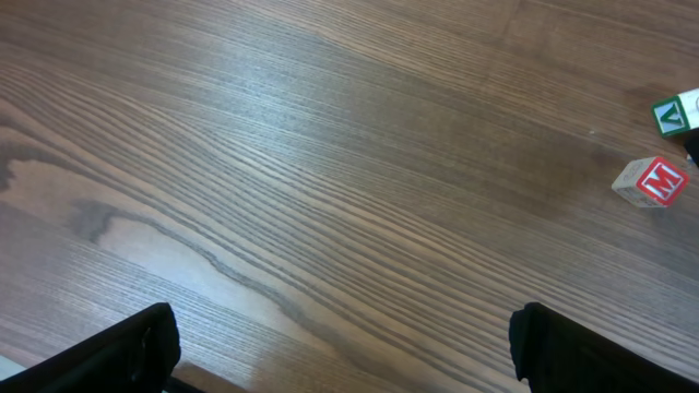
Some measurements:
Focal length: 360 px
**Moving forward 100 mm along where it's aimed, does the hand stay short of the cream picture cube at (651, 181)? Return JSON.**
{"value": true}

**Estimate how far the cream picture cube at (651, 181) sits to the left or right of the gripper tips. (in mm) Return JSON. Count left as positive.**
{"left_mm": -236}

